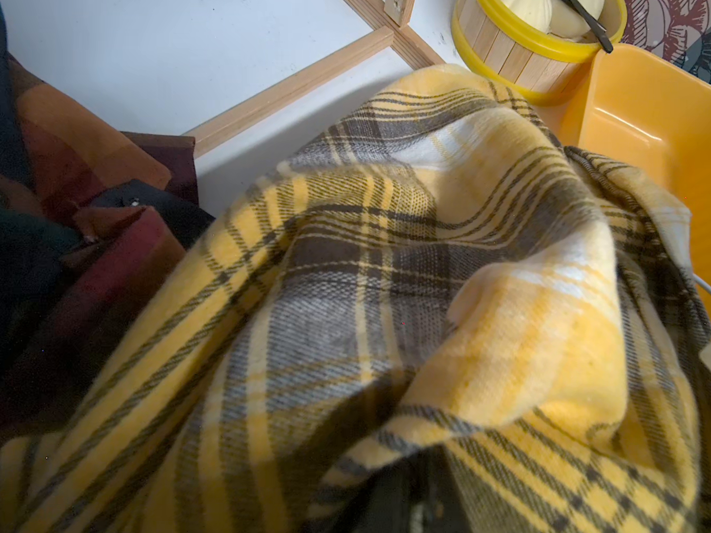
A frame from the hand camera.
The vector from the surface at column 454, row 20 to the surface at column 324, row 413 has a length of three hundred eighty-five millimetres.
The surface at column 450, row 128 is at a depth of one hundred fifty-seven millimetres.
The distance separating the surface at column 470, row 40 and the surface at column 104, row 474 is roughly three hundred eighty-two millimetres.
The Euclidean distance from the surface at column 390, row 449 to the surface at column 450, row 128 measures one hundred thirty-two millimetres.
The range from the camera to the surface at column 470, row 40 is three hundred twenty-four millimetres.
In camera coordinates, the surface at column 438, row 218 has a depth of one hundred thirty-six millimetres.
